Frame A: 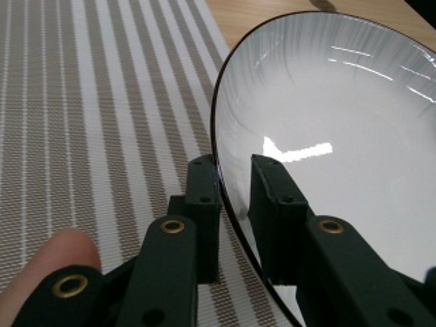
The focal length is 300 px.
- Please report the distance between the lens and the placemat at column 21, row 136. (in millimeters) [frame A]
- About 186 millimetres
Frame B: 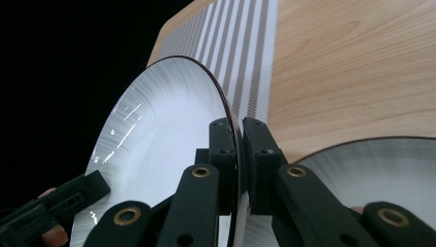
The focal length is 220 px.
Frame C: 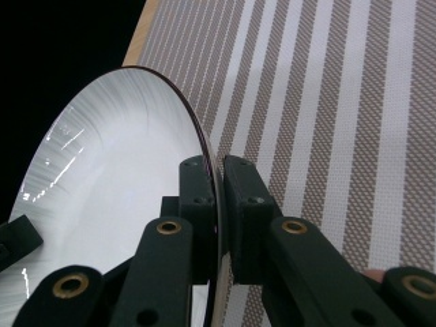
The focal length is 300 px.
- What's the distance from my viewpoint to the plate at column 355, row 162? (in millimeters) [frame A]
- About 169 millimetres
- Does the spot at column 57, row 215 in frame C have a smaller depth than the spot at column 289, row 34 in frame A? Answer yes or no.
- No
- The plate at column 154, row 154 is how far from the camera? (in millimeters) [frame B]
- About 188 millimetres
